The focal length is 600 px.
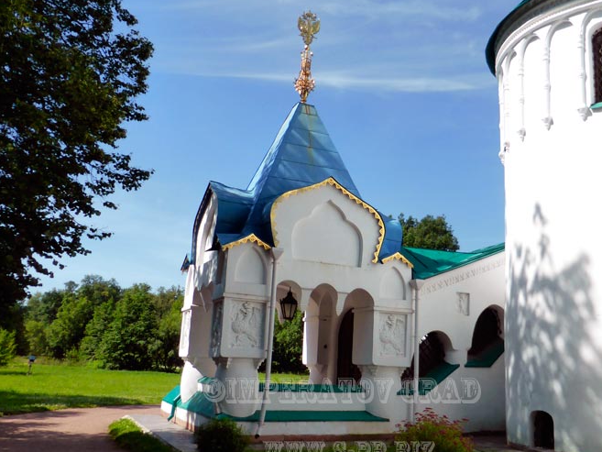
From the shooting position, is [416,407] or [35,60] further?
[416,407]

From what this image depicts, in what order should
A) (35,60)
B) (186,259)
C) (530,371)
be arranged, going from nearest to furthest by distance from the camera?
(35,60), (530,371), (186,259)

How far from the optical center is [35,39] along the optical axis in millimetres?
8505

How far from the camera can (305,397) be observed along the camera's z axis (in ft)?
39.6

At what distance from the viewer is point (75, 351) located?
5606 cm

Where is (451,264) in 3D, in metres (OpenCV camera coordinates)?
(3.55, 0.91, 14.02)

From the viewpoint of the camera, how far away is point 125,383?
30117 millimetres

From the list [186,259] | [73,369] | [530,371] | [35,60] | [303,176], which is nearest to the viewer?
[35,60]

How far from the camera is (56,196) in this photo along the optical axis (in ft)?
30.0

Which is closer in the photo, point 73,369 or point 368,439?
point 368,439

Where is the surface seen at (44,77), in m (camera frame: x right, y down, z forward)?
(-3.76, -2.18, 8.99)

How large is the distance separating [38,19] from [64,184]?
7.78 ft

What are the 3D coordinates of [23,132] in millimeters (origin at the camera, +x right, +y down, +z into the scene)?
(-3943, -1328, 8712)

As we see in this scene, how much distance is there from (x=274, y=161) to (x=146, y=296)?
1479 inches

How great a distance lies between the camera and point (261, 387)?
466 inches

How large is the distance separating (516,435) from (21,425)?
1128 cm

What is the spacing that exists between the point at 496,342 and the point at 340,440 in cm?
504

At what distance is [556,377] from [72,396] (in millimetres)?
17907

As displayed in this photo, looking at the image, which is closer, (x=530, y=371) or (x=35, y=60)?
(x=35, y=60)

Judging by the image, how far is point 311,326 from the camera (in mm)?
15919

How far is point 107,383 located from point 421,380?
2090cm

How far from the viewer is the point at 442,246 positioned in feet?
120

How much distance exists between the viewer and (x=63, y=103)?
363 inches
